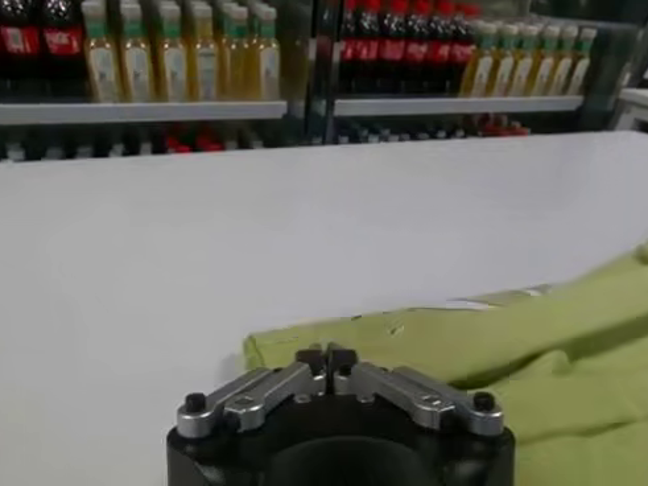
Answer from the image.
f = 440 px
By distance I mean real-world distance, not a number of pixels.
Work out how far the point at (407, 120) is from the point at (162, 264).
About 1.286 m
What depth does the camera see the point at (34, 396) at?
About 0.220 m
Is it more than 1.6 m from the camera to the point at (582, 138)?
No
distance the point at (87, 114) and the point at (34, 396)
About 0.824 m
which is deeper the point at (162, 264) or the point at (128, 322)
The point at (162, 264)
